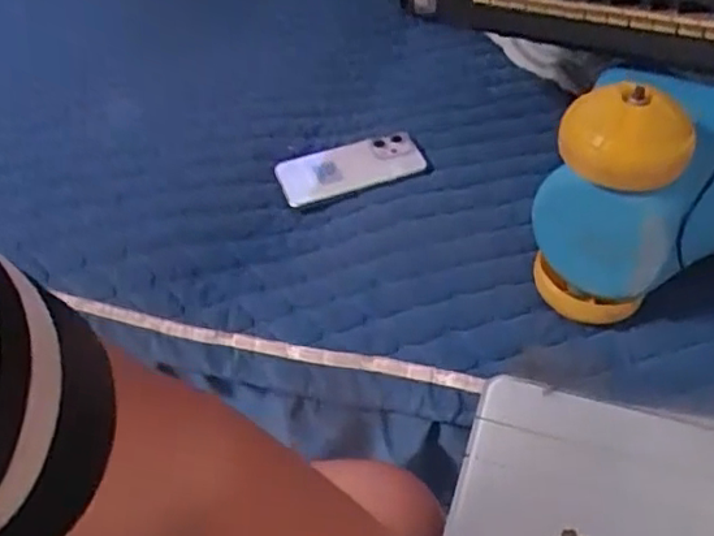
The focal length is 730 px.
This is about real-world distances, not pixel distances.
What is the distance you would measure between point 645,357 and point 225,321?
15.39 inches

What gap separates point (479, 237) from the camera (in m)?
0.751

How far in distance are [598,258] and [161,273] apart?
16.19 inches

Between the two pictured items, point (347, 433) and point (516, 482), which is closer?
point (516, 482)

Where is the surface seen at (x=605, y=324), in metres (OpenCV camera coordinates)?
(0.223, 0.051, 0.652)

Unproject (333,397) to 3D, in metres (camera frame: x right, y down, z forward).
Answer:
(-0.022, 0.123, 0.698)

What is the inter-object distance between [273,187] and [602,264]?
1.191 ft

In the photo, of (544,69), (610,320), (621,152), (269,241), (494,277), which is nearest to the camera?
(621,152)

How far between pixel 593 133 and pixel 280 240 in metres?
0.365

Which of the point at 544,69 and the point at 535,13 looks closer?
the point at 535,13

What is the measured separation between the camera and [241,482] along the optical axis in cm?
32.6

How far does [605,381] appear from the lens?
2.069ft

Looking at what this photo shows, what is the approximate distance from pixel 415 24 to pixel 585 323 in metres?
0.553

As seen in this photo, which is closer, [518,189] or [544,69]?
[518,189]

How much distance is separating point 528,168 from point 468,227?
0.408 ft

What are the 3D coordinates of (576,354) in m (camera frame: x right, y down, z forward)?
(0.193, 0.076, 0.640)

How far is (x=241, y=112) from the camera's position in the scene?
1.027m

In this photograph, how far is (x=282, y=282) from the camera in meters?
0.733

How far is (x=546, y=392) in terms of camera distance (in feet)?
1.910

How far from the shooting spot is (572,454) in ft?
1.803

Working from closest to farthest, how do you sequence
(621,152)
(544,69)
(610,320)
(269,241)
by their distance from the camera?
1. (621,152)
2. (610,320)
3. (269,241)
4. (544,69)

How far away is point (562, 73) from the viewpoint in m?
0.926

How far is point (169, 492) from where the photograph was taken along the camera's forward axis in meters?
0.308
